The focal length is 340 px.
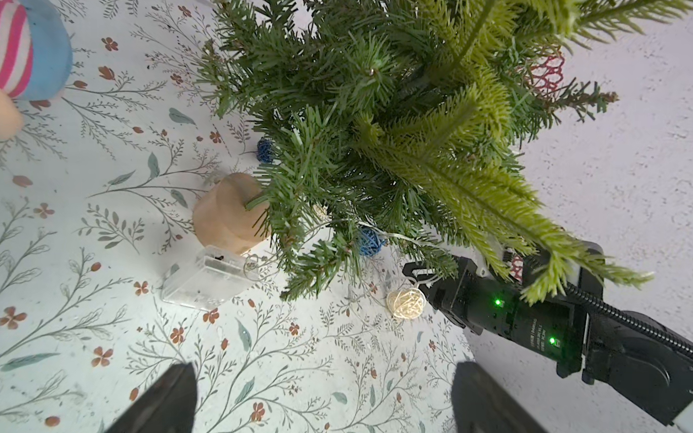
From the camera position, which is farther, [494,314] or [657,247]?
[657,247]

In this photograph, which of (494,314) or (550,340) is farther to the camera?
(494,314)

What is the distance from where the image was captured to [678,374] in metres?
0.30

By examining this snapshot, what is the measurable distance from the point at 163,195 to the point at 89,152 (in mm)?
70

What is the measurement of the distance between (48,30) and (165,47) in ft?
0.56

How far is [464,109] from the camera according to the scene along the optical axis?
149 mm

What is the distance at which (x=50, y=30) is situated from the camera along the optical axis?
0.785ft

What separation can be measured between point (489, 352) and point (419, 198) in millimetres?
595

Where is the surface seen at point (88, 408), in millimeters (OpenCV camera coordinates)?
(-179, 124, 239)

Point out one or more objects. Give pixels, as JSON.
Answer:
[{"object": "blue ball", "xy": [370, 240]}]

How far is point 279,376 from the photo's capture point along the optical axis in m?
0.36

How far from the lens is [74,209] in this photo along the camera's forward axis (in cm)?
27.0

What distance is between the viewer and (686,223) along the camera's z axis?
22.96 inches

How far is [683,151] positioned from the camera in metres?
0.58

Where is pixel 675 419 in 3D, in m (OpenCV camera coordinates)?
(0.265, 0.151, 0.300)

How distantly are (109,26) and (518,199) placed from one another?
1.428ft

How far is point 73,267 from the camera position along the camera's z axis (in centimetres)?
25.7

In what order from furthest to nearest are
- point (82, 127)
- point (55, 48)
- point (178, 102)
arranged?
point (178, 102)
point (82, 127)
point (55, 48)
